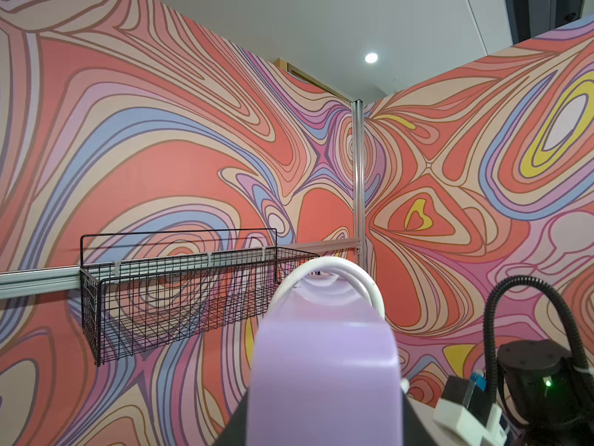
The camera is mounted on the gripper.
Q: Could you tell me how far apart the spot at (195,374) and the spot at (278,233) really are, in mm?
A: 358 mm
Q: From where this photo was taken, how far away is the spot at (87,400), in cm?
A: 44.2 cm
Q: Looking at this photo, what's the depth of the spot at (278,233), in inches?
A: 28.3 in
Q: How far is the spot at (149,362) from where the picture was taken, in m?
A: 0.505 m
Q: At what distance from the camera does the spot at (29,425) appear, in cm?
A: 39.9 cm
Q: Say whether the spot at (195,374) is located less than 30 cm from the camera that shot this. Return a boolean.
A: False
